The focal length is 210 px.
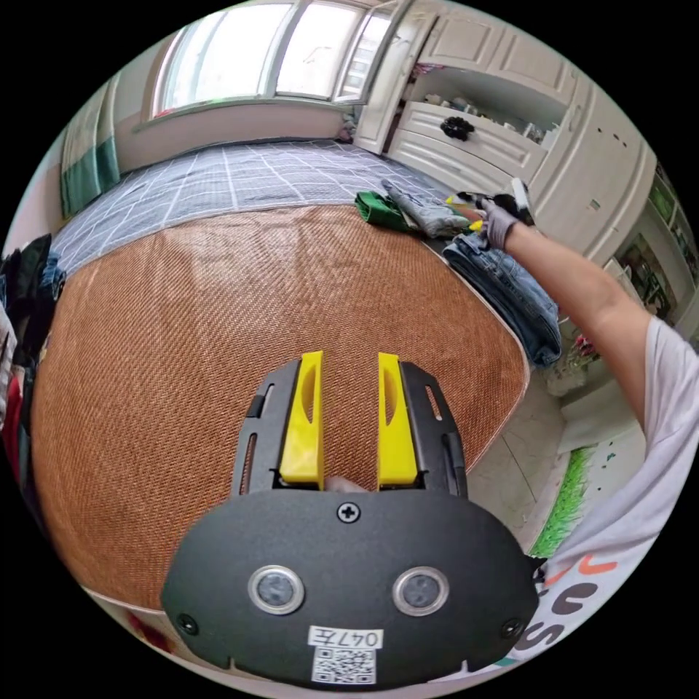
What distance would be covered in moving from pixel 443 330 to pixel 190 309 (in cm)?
67.4

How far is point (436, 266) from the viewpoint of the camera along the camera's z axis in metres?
0.74

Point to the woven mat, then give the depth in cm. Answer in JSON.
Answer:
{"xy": [182, 349], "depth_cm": 34.3}

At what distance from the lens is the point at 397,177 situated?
1.55 m

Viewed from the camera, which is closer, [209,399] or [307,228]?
[209,399]

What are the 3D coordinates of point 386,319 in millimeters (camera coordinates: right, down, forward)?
(91, -96, 520)

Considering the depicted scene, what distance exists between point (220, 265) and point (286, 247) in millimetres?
212

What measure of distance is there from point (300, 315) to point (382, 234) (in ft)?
1.85

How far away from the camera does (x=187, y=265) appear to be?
452 mm

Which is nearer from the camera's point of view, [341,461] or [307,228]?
[341,461]

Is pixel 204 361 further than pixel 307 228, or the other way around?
pixel 307 228

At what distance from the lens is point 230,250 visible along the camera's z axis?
52.3cm

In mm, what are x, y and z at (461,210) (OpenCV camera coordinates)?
(718, -948, 1023)

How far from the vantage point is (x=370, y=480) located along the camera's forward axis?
12.60 inches

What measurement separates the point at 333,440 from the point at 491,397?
1.491 feet

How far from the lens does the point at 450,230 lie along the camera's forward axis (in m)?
0.86

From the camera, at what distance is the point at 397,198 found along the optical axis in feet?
2.70

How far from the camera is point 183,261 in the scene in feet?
1.50
